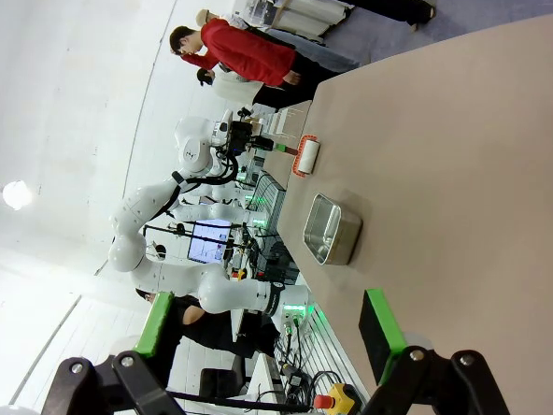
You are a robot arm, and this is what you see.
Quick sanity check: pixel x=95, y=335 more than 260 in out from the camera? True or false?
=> false
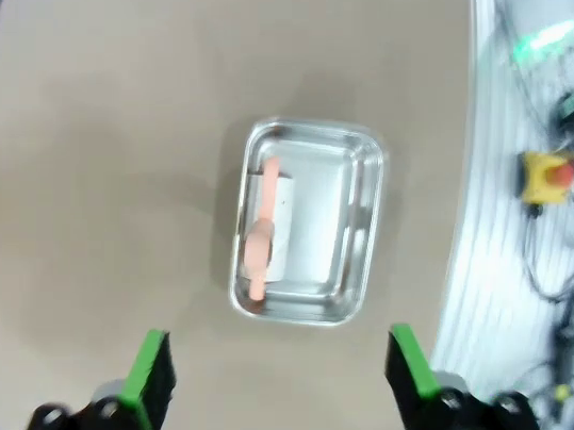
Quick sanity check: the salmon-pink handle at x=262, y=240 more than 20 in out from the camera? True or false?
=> false
